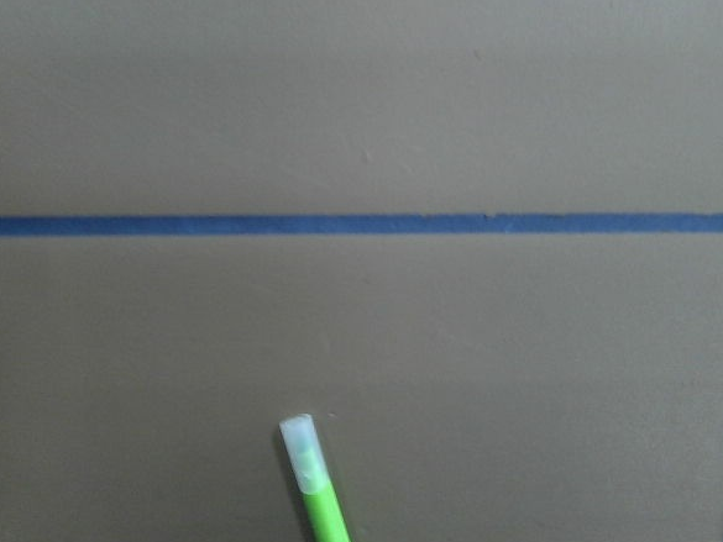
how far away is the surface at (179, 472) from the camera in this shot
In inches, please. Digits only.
11.6
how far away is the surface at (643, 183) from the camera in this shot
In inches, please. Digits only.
11.1
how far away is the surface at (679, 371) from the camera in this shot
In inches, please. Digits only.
11.5
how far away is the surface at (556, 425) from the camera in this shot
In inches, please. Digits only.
11.6
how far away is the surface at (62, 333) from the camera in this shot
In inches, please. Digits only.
11.3
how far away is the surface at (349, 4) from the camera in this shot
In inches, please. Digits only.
10.7
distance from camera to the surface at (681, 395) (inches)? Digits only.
11.6
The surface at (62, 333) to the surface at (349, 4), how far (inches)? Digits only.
8.4
